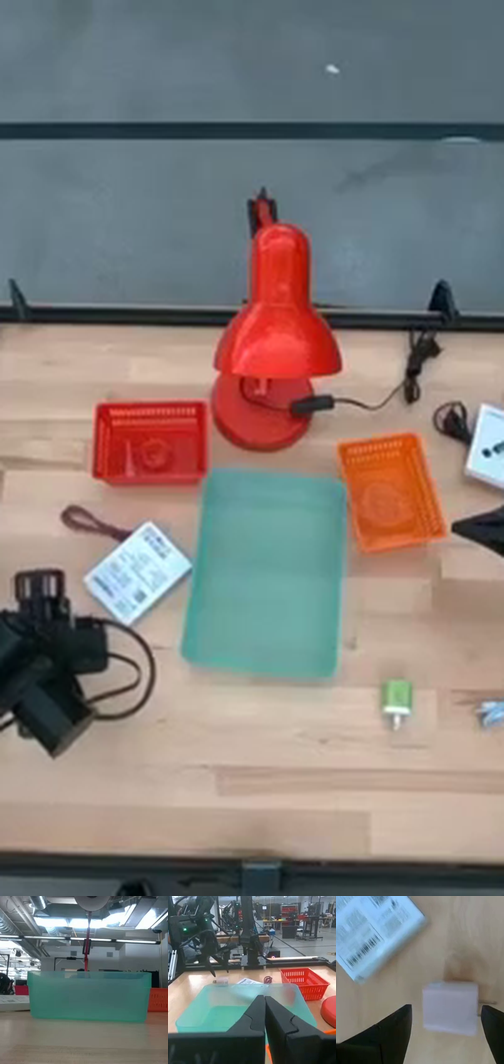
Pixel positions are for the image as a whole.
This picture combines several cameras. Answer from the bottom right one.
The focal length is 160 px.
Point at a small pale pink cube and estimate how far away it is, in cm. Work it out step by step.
Pixel: (450, 1007)
Edges: (423, 1006), (477, 1009)
Span in the image = √((477 - 423)² + (1009 - 1006)²) = 54 px
True span ≈ 3.8 cm
Distance = focal length · true span / span in the image = 160 · 3.8 / 54 = 11.3 cm
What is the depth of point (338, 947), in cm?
13.8
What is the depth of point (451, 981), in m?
0.140
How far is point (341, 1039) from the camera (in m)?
0.186
